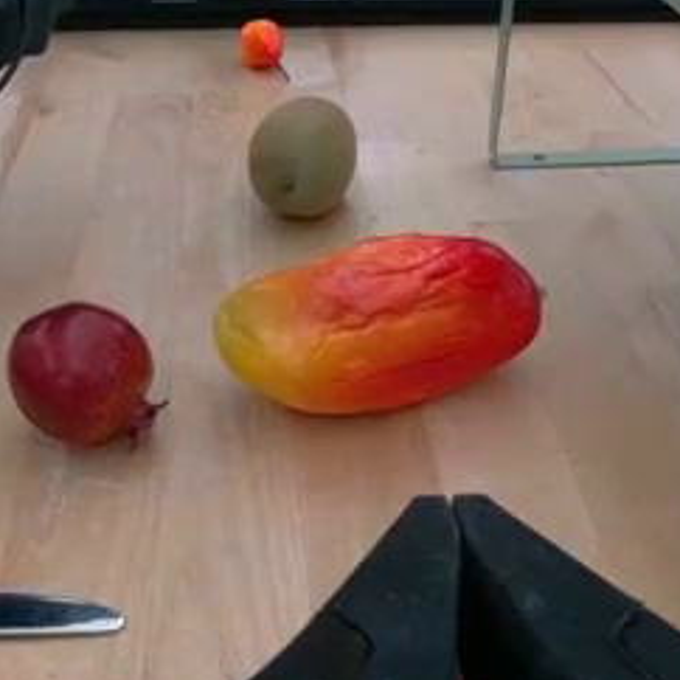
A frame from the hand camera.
1. position of the mango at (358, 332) wrt camera, x right, y down, z forward, units cm?
(-0.1, -1.4, 31.4)
